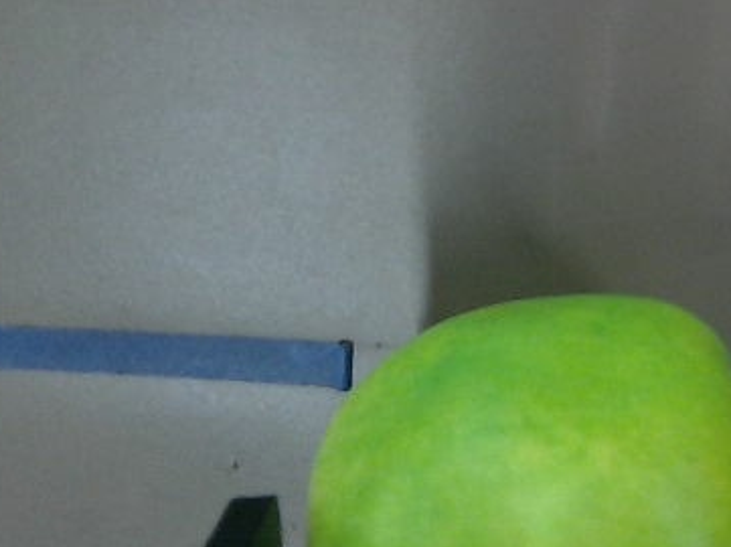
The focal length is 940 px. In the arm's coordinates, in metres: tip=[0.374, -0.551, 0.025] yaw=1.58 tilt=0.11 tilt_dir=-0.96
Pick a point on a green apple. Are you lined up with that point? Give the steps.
Green apple: at (539, 487)
Going straight down, the gripper lands at: (564, 433)
Gap right in the picture: about -0.003 m
Gap up in the picture: about 0.023 m (as if seen from straight overhead; perspective puts the point's pixel below the landing spot)
Picture right, in the arm's axes = (cos(yaw), sin(yaw)) = (cos(1.58), sin(1.58)) = (-0.009, 1.000)
Picture up, in the arm's axes = (-sin(yaw), cos(yaw)) = (-1.000, -0.009)
Move = gap right * picture right + gap up * picture up = -0.003 * (-0.009, 1.000) + 0.023 * (-1.000, -0.009) = (-0.023, -0.003) m
New position = tip + move = (0.374, -0.551) + (-0.023, -0.003) = (0.351, -0.554) m
Length of the move = sqrt((-0.023)^2 + (-0.003)^2) = 0.023 m
Lined up (within 0.02 m)? 0.023 >= 0.02, so no
